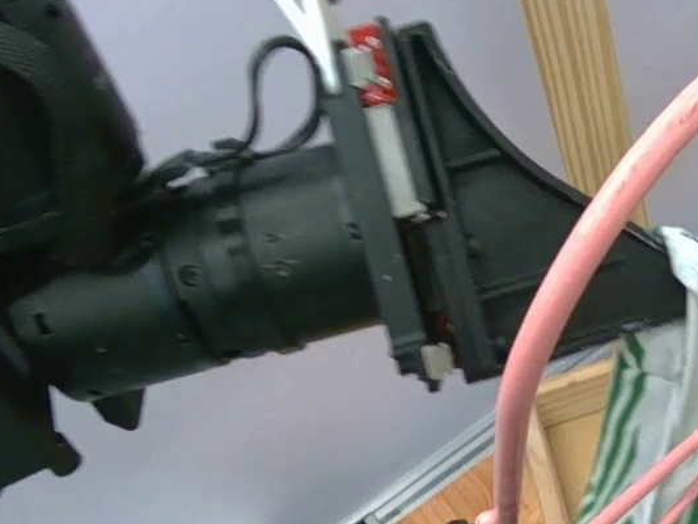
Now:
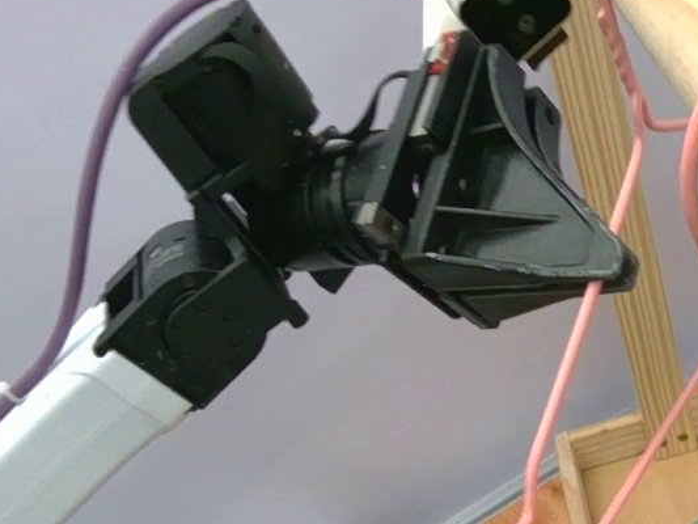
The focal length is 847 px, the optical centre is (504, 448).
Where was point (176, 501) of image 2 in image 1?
[56, 505]
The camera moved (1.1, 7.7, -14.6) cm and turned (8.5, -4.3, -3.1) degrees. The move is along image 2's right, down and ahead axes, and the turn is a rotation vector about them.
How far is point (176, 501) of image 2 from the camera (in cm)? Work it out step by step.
Same point in image 1: (56, 505)
Lens distortion: small
With the camera's turn undone = (56, 505) rotated by (-8.5, 4.3, 3.1) degrees = (121, 607)
Parallax in y = 607 - 501 = 106 px
Pixels from centre = 607 - 448 = 159 px
Depth = (focal length × move down - pixels from centre × move ahead) / parallax = (847 × 7.7 - 159 × (-14.6)) / 106 = (6521.9 - (-2321.4)) / 106 = 8843.3 / 106 = 83.4 cm
